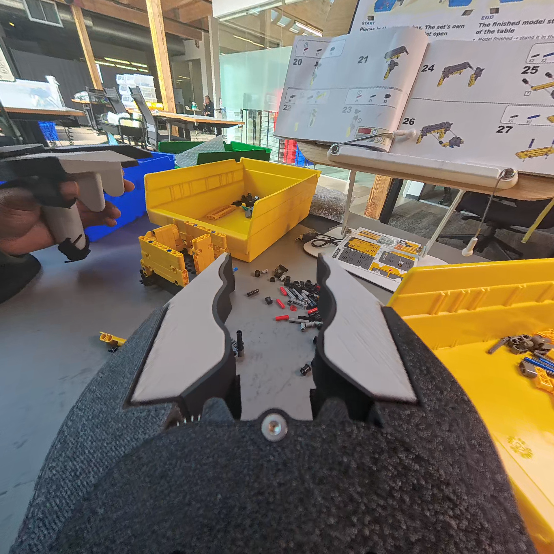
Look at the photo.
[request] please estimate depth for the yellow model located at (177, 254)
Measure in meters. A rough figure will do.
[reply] 0.24 meters.
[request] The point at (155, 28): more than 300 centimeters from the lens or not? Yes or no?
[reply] Yes.
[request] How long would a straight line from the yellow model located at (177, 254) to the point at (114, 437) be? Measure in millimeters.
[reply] 208 millimeters.
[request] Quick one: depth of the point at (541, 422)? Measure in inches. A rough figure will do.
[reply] 8 inches.
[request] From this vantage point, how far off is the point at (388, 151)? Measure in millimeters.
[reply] 297 millimeters.
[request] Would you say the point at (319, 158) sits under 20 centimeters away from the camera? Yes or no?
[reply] No.
